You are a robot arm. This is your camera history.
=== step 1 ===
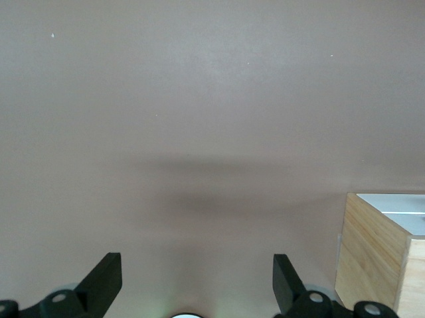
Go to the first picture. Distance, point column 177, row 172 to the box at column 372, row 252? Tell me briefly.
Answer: Just about 41.2 cm.
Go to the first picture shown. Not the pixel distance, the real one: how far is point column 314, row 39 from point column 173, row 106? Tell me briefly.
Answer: My estimate is 30.9 cm.
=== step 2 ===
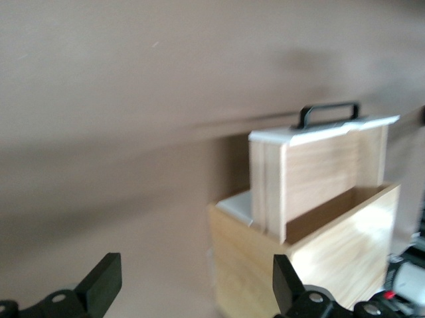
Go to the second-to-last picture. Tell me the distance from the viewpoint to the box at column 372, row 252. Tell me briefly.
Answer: About 47.0 cm.
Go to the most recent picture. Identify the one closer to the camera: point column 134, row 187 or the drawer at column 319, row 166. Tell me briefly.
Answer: Point column 134, row 187 sits closer.
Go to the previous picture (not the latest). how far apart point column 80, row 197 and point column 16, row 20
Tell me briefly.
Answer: The distance is about 38.2 cm.
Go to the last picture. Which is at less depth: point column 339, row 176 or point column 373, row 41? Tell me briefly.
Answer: Point column 339, row 176 is closest.
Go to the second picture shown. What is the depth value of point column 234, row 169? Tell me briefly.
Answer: About 52.5 cm from the camera.
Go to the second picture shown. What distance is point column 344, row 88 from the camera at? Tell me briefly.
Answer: I'd estimate 69.5 cm.
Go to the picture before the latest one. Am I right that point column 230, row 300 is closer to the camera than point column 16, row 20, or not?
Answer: no
